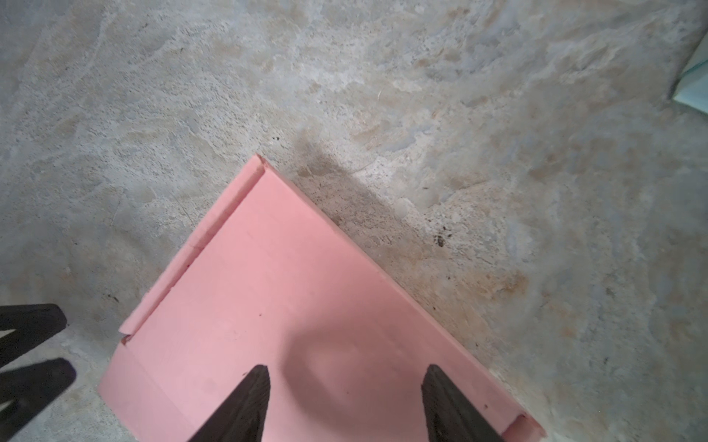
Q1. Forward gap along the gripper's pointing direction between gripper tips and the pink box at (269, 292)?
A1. 2.6 centimetres from the fingertips.

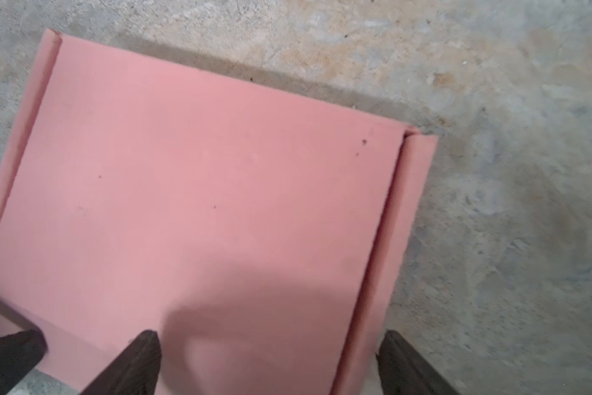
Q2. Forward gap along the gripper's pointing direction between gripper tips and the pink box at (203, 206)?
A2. 2.7 centimetres from the fingertips.

